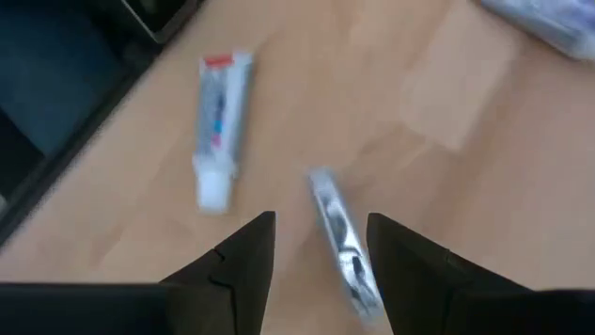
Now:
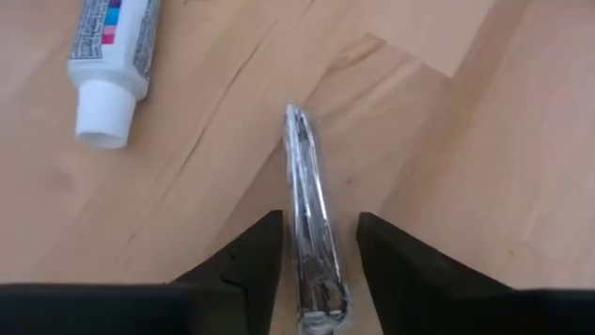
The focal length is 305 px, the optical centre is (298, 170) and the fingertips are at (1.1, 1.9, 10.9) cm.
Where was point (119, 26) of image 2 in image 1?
[223, 134]
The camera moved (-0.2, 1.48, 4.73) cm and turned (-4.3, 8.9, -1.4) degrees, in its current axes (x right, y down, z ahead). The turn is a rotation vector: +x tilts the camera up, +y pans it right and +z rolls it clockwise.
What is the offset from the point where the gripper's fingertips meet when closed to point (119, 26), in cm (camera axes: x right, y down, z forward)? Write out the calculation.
Same point in image 1: (223, 134)
Lens distortion: small
With the camera's turn undone = (223, 134) rotated by (4.3, -8.9, 1.4) degrees = (170, 105)
Parallax in y = 105 − 26 = 79 px
Pixels from centre = 105 − 170 = -65 px
Depth = (focal length × move down − pixels from centre × move ahead) / parallax = (305 × 1.48 − (-65) × 4.73) / 79 = (451.4 − (-307.45)) / 79 = 758.85 / 79 = 9.6 cm
Right of the camera = (x − centre x) × depth / focal length = (119 − 298) × 9.6 / 305 = -5.6 cm
Down from the camera = (y − centre y) × depth / focal length = (26 − 170) × 9.6 / 305 = -4.5 cm
Offset = (right, down, depth) − fingertips = (-5.6, -4.5, 9.6) − (1.1, 1.9, 10.9) = (-6.7, -6.4, -1.3) cm
Between the fingers? no
